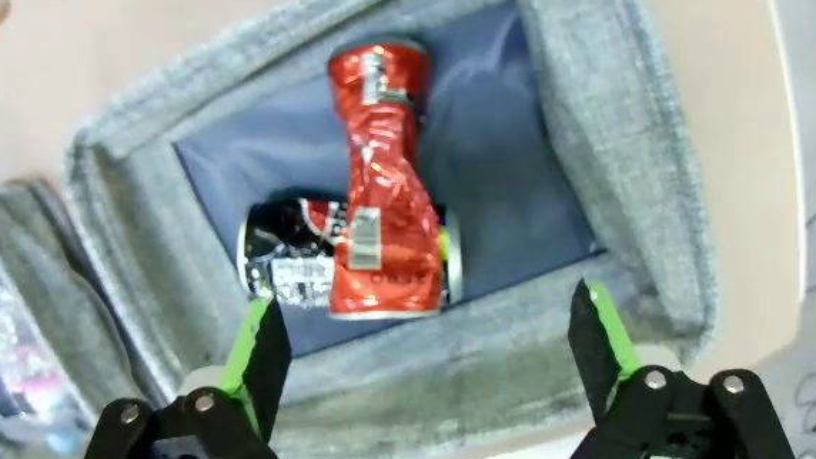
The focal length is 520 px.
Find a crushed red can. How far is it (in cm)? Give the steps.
Position in the image: (388, 260)
Edges: (385, 37), (386, 317)
Apparent span = sqrt((386 - 385)**2 + (317 - 37)**2) = 280 px
Actual span ~ 12.2 cm
Depth = focal length * actual span / apparent span = 520 * 12.2 / 280 = 22.7 cm
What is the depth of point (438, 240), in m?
0.225
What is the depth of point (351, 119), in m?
0.223
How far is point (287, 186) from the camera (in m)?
0.288
